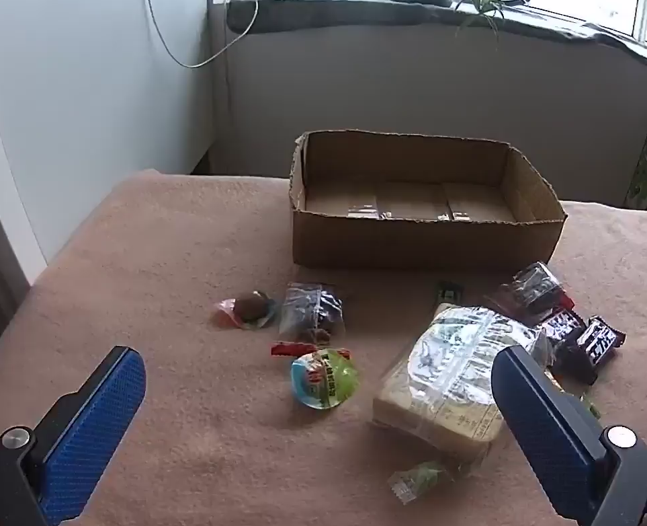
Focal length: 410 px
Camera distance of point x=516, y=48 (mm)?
~736 millimeters
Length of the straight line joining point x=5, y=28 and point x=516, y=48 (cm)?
~90.1 centimeters
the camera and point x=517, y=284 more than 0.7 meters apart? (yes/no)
No
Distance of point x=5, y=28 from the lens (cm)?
~24.6 centimeters
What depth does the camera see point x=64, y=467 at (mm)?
~65 millimeters
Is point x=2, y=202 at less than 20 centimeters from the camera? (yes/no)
No
